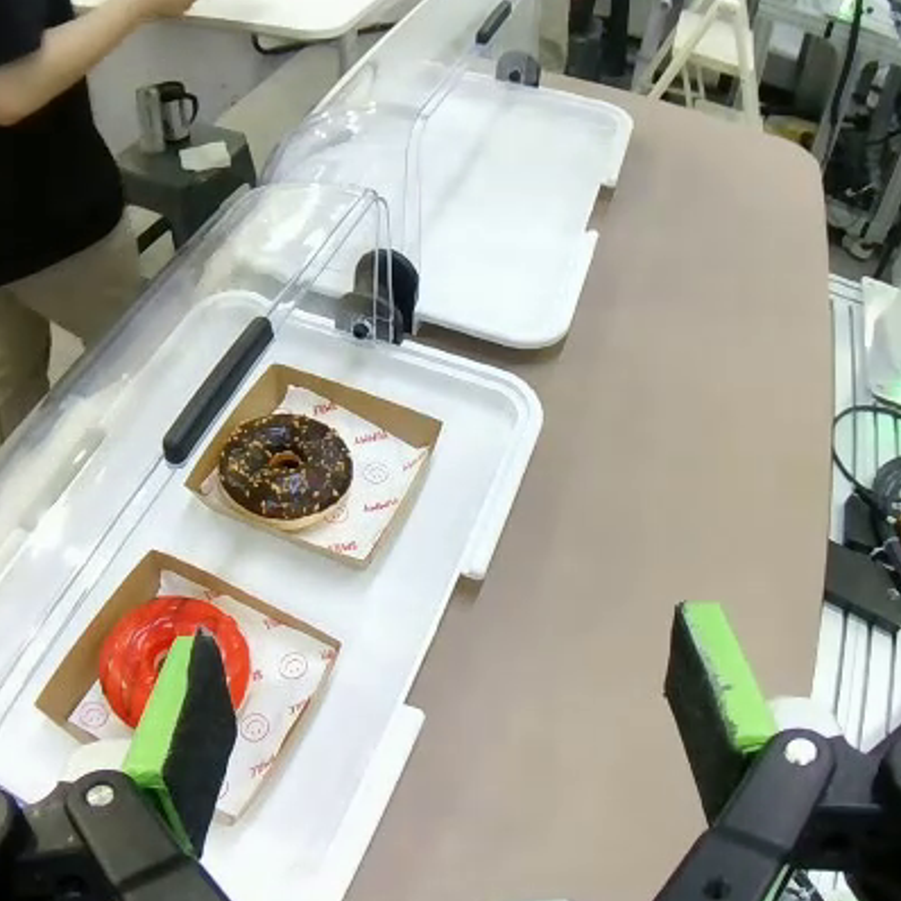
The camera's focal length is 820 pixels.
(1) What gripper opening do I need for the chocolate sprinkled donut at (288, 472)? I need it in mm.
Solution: about 91 millimetres
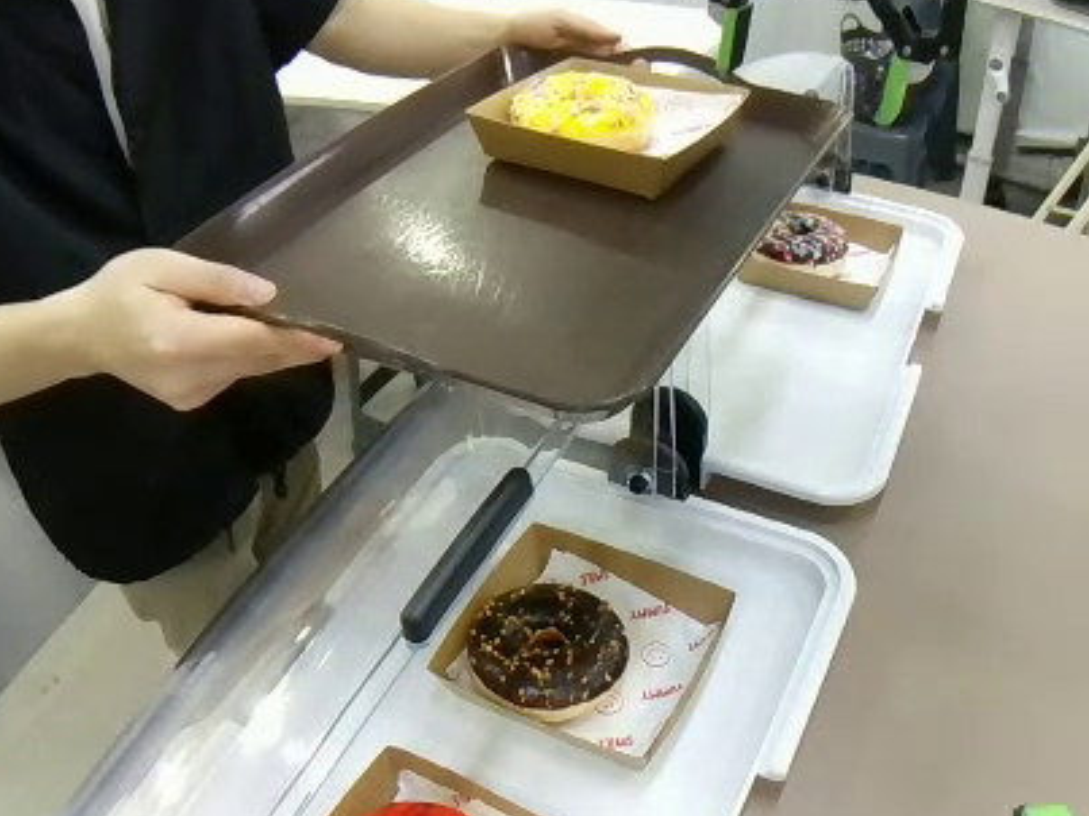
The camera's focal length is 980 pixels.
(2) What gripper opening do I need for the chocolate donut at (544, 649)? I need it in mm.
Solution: about 91 millimetres
